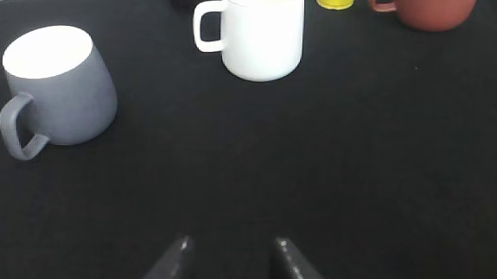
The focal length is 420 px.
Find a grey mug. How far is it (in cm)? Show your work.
Position in the image: (54, 88)
Endpoints: (32, 30), (69, 144)
Apparent span = sqrt((69 - 32)**2 + (144 - 30)**2) = 120 px
Actual span ~ 10.8 cm
Distance = focal length * actual span / apparent span = 420 * 10.8 / 120 = 37.8 cm
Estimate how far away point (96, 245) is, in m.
0.329
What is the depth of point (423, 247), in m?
0.313
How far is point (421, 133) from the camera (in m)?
0.389
